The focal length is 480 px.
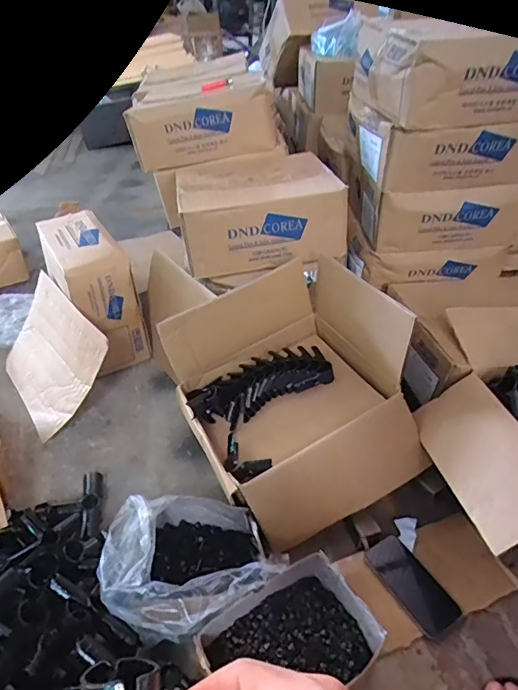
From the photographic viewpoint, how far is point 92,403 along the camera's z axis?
1078 millimetres

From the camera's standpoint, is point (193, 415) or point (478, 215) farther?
point (478, 215)

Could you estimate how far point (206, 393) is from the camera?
0.889 m

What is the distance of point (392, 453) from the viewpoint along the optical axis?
2.609ft

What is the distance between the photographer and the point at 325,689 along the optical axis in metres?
0.220

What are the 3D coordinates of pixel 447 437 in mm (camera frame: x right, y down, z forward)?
(297, 146, 755)

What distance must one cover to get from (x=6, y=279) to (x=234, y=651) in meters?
1.288

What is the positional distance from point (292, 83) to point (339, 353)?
1.277 meters

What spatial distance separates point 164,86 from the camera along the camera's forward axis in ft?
5.222

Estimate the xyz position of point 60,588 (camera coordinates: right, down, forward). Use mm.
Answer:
(-262, 322, 634)

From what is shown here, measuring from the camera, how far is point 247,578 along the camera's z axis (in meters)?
0.645

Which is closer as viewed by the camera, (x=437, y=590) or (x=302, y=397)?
(x=437, y=590)

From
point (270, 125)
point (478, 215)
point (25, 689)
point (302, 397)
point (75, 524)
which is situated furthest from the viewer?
point (270, 125)

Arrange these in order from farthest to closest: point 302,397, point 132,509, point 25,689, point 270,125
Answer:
point 270,125 → point 302,397 → point 132,509 → point 25,689

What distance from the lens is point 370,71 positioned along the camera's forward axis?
978mm

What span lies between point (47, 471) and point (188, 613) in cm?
45.6

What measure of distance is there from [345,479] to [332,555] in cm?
12.7

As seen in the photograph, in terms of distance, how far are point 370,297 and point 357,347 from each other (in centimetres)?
11.3

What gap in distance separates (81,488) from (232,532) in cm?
30.1

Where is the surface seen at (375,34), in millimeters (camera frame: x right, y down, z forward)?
(237, -633, 977)

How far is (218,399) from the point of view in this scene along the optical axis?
886 millimetres

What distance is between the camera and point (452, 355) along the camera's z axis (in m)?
0.842

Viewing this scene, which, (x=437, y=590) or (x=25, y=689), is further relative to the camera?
(x=437, y=590)
